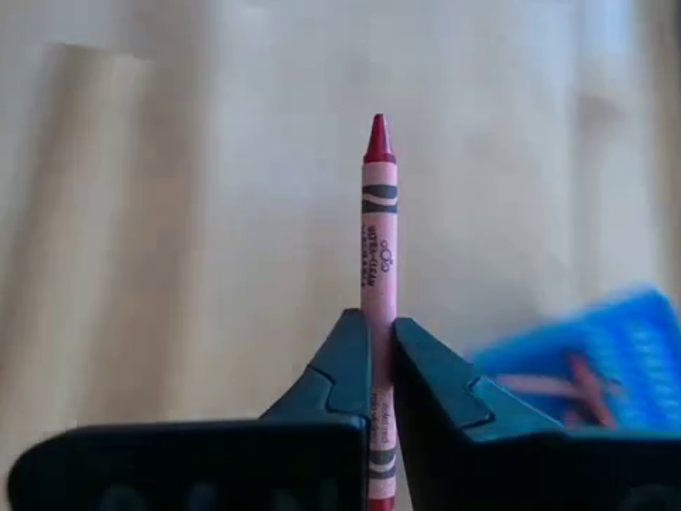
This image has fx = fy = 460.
Q1. Is the red paper-wrapped crayon located at x=376, y=229 at less than 4.1 cm from the camera? (Y/N)
A1. N

Q2. distance from camera to the spot at pixel x=175, y=369, in cm?
A2. 22.4

Q3. depth from camera for the spot at pixel x=118, y=178
(in cm)
A3. 23.8

